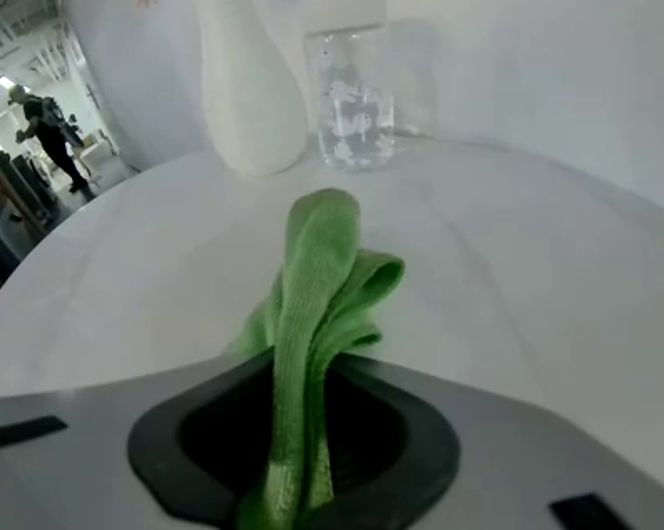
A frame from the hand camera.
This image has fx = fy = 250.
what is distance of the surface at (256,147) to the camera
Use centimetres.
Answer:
Depth: 20.9 cm.
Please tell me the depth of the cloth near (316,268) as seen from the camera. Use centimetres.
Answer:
It's 10.3 cm away.
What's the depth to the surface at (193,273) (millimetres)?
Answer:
It's about 167 mm away.
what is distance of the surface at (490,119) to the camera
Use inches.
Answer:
Around 8.2 in.
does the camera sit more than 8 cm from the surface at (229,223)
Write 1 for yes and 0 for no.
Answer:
1
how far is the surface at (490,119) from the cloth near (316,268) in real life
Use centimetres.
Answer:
Around 24.5 cm.
